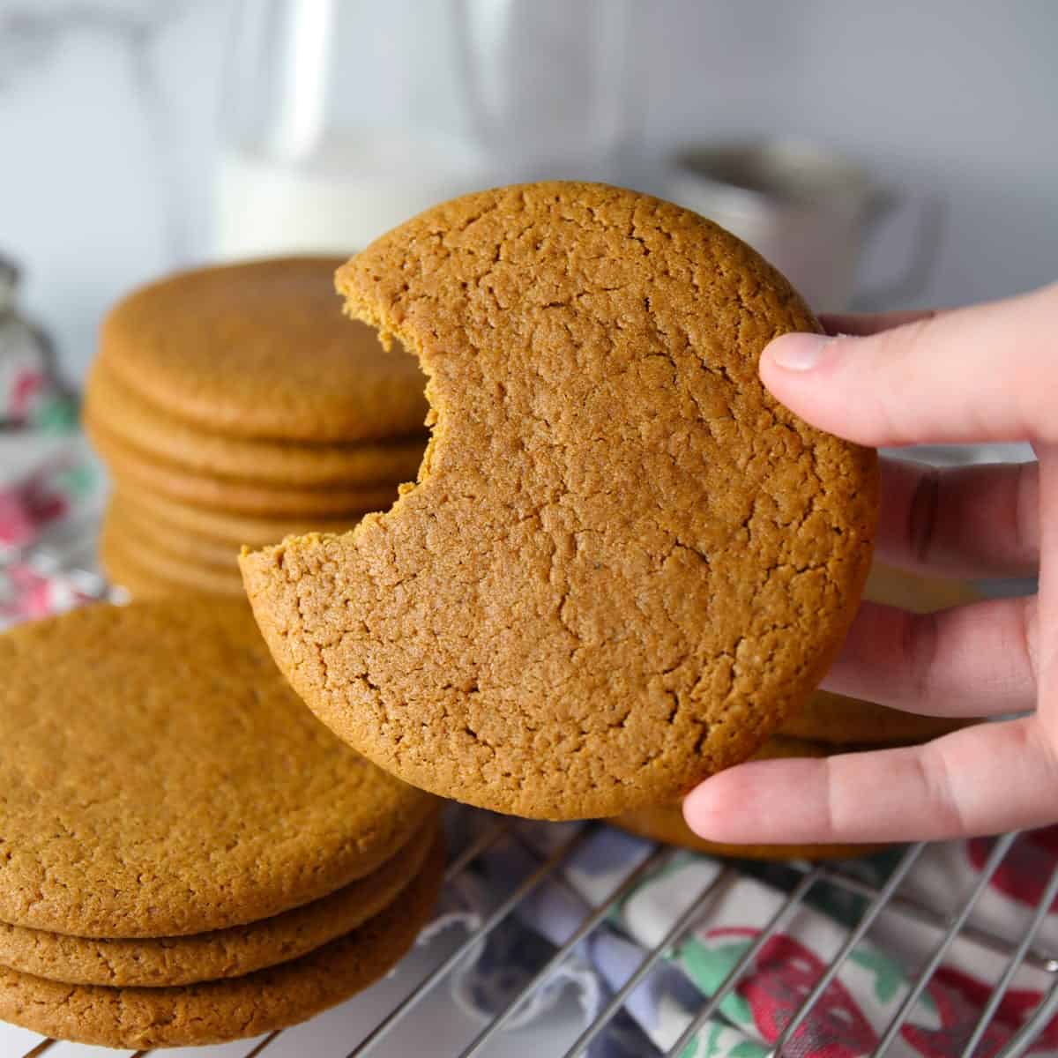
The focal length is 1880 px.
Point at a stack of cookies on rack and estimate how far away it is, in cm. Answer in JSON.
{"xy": [243, 422], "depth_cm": 41.6}
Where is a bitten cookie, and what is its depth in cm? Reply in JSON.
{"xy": [580, 511], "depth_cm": 32.8}
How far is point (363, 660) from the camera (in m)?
0.330
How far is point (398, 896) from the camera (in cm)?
37.6
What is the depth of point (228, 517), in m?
0.431
